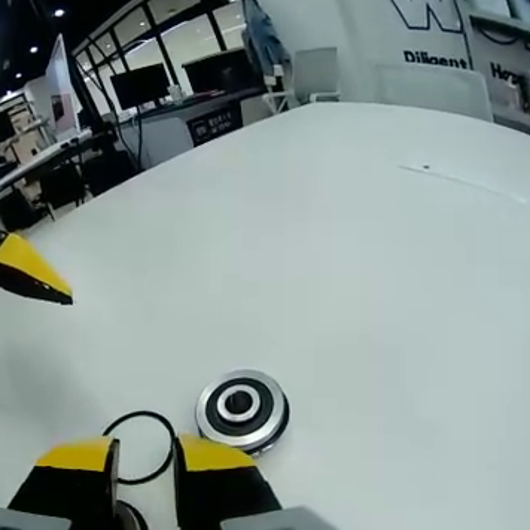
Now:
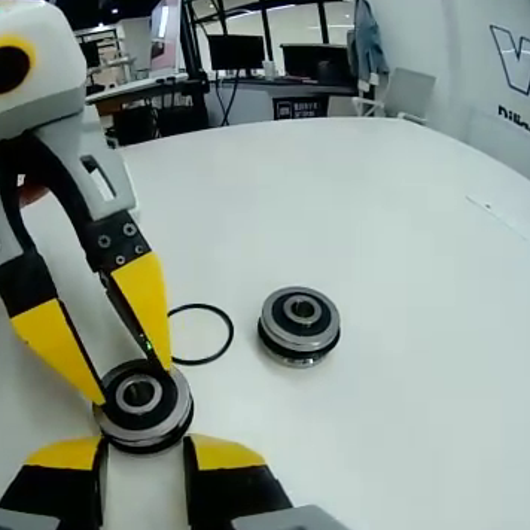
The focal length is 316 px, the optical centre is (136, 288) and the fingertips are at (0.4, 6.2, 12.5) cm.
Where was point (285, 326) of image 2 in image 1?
[223, 428]
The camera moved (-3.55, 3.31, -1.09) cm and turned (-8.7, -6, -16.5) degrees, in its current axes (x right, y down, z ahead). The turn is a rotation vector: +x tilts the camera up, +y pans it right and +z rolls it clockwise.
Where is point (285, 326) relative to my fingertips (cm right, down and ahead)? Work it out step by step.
Match in image 1: (223, 428)
Lens distortion: too large to triangulate
Estimated depth ≈ 13.9 cm
Right of the camera ≈ 7.1 cm
Down from the camera ≈ 1.8 cm
Offset = (right, down, depth) - fingertips = (7.1, 1.8, 13.9) - (0.4, 6.2, 12.5) = (6.7, -4.4, 1.4) cm
Between the fingers? no
